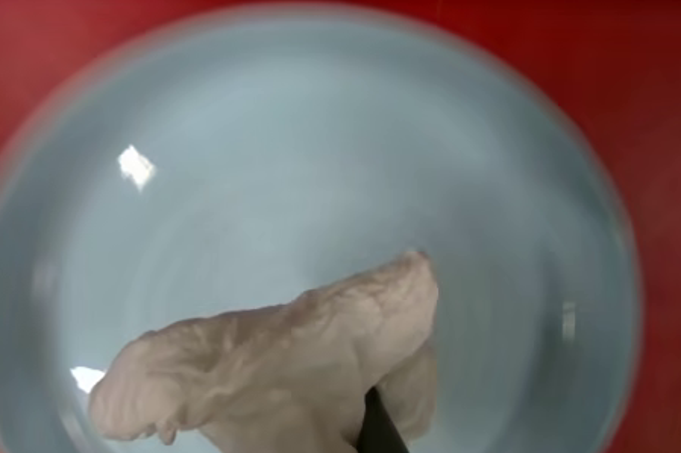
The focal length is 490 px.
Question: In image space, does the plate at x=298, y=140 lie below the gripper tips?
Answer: no

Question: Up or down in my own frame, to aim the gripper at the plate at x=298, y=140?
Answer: up

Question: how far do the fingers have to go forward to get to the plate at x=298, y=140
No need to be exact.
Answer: 6 cm

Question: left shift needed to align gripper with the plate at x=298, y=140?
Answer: yes

